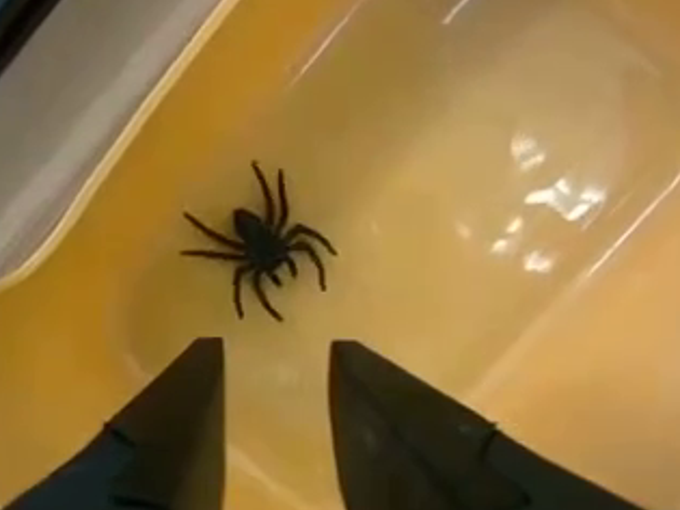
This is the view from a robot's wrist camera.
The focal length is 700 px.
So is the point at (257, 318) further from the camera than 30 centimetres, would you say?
no
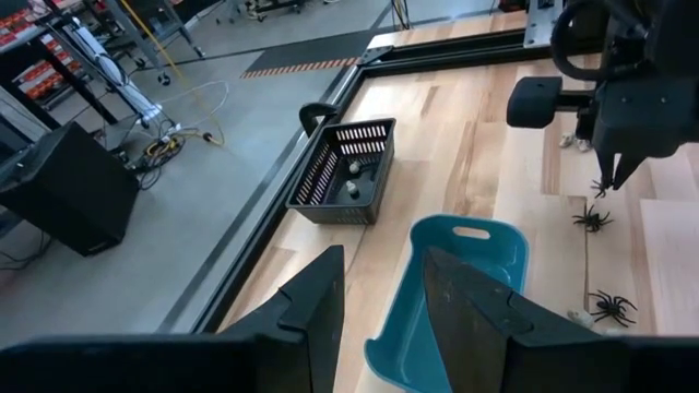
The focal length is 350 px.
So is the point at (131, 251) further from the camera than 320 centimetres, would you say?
no
